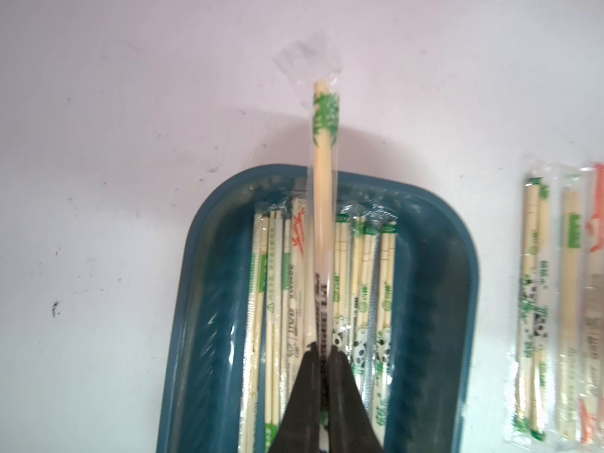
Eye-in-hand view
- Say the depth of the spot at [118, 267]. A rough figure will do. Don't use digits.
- one hundred ninety-nine millimetres
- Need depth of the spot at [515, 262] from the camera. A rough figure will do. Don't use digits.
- one hundred ninety-six millimetres
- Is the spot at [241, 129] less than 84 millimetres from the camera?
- no
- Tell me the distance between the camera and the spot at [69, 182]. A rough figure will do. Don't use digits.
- one hundred ninety-seven millimetres
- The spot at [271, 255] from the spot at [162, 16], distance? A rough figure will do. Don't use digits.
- one hundred eighty-six millimetres
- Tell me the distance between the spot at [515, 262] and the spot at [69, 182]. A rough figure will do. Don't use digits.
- three hundred fifty millimetres
